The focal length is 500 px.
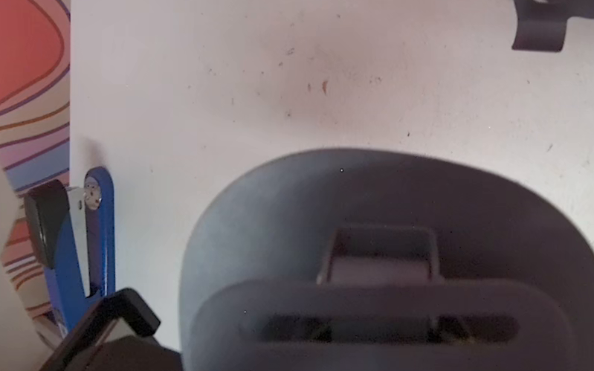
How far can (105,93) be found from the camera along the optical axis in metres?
0.483

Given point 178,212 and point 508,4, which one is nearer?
point 508,4

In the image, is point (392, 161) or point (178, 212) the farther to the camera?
point (178, 212)

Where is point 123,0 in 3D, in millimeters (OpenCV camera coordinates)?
(-143, -149, 444)

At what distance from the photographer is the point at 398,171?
3.59 inches

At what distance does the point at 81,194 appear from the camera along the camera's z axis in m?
0.501

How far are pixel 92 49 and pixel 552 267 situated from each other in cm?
47.4

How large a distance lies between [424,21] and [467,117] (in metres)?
0.056

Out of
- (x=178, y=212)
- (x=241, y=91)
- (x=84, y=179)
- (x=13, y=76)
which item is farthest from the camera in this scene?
(x=13, y=76)

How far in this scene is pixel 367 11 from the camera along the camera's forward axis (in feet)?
0.941

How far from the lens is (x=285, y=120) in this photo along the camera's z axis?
344 mm

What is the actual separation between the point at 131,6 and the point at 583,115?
0.368 metres

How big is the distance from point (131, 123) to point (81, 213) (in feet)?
0.311

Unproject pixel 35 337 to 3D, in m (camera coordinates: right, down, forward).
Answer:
(-0.068, 0.037, 0.154)

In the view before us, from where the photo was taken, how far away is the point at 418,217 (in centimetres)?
9.3

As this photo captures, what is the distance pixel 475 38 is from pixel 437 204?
183 millimetres

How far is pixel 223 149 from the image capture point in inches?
15.36

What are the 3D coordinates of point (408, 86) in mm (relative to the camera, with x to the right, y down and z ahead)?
(64, -53, 276)

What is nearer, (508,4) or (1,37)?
(508,4)

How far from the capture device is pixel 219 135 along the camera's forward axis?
0.391 metres

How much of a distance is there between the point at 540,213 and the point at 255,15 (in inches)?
11.55

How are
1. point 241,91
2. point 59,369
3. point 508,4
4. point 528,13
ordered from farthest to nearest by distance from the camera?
point 241,91 → point 508,4 → point 528,13 → point 59,369

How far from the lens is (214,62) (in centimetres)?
38.3
